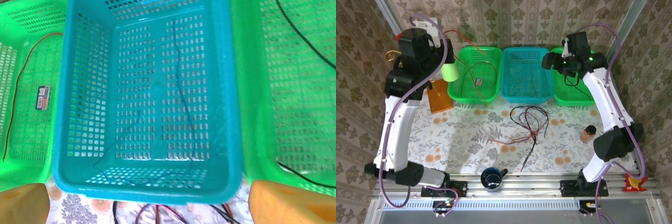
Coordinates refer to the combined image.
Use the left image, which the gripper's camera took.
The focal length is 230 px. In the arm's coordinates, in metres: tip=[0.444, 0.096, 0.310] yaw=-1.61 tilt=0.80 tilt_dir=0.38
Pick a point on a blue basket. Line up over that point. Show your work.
Blue basket: at (67, 80)
Going straight down, the gripper lands at: (216, 177)
Gap right in the picture ≈ -0.214 m
Gap up in the picture ≈ 0.153 m
Picture right, in the arm's axes = (cos(yaw), sin(yaw)) = (cos(-1.61), sin(-1.61)) = (-0.039, -0.999)
Picture up, in the arm's axes = (-sin(yaw), cos(yaw)) = (0.999, -0.039)
Move = gap right × picture right + gap up × picture up = -0.214 × (-0.039, -0.999) + 0.153 × (0.999, -0.039) = (0.161, 0.208) m
Target = tip + move = (0.444, 0.096) + (0.161, 0.208) = (0.605, 0.304) m
Length of the move = √(0.161² + 0.208²) = 0.263 m
Lined up to begin with (within 0.02 m)? 0.263 ≥ 0.02, so no
